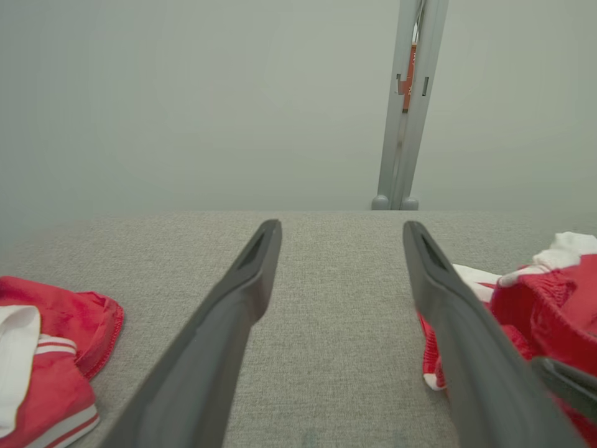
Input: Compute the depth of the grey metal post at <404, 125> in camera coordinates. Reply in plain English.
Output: I'd say 23.6 inches.
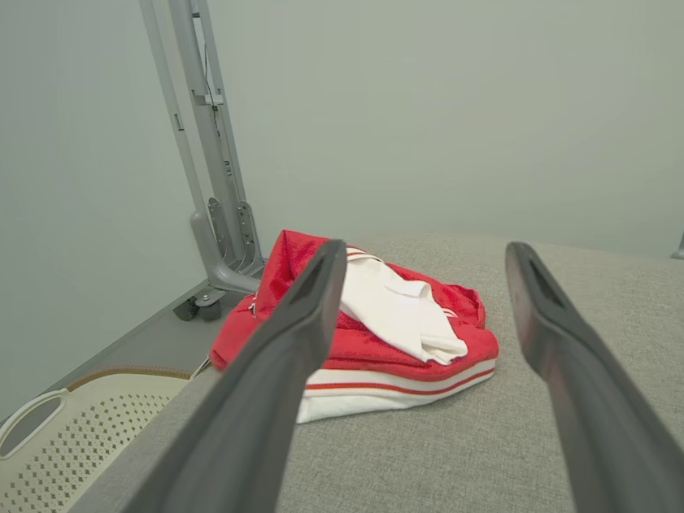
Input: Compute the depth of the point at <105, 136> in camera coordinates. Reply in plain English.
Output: I'd say 29.8 inches.
